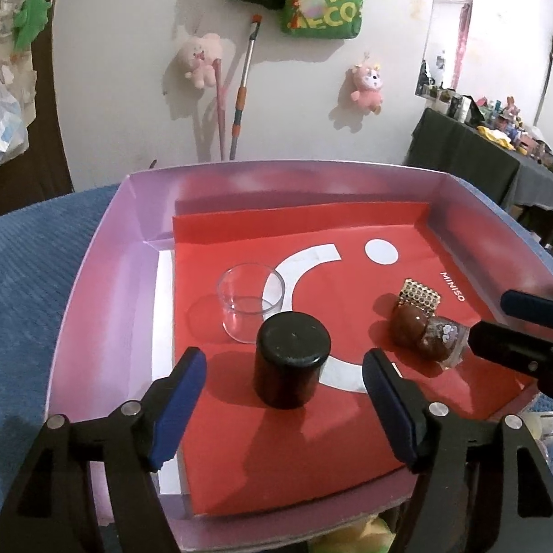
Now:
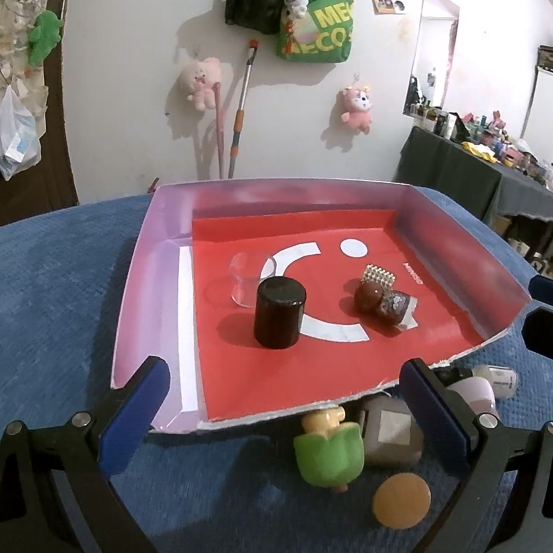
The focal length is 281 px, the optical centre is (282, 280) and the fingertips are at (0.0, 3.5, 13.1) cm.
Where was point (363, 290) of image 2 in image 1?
[401, 316]
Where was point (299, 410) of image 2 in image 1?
[322, 530]
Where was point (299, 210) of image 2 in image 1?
[312, 202]
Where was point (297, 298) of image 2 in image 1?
[318, 351]
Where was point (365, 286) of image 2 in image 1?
[403, 311]
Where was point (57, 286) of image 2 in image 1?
[17, 305]
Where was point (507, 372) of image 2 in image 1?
out of view
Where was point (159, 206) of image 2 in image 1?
[130, 198]
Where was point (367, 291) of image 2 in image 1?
[406, 318]
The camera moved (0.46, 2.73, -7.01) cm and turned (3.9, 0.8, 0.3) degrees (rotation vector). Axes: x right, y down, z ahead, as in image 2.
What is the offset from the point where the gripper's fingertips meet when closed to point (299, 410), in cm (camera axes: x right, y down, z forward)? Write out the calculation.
Match in image 1: (322, 530)
Lens distortion: too large to triangulate
Depth by eye ≈ 13.2 cm
Right of the camera ≈ 0.9 cm
Down from the camera ≈ 6.6 cm
From the fingertips = (right, down, depth) − fingertips = (0.9, 6.6, 13.2) − (0.0, 3.5, 13.1) = (0.9, 3.1, 0.1) cm
Between the fingers? no
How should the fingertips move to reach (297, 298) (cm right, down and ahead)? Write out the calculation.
Match in image 1: (318, 351)
Lens distortion: small
Corrected for the turn = (318, 351) rotated by (-3.9, -0.8, -0.3) degrees = (315, 371)
Disparity in y = 371 − 298 = 73 px
Pixels from centre = 371 − 280 = 91 px
Depth = (focal length × move down − pixels from centre × move ahead) / disparity = (281 × 2.73 − 91 × (-7.01)) / 73 = (767.13 − (-637.91)) / 73 = 1405.04 / 73 = 19.2 cm
Right of the camera = (x − centre x) × depth / focal length = (297 − 282) × 19.2 / 281 = 1.0 cm
Down from the camera = (y − centre y) × depth / focal length = (298 − 280) × 19.2 / 281 = 1.2 cm
From the fingertips = (right, down, depth) − fingertips = (1.0, 1.2, 19.2) − (0.0, 3.5, 13.1) = (1.0, -2.3, 6.1) cm
Between the fingers? no
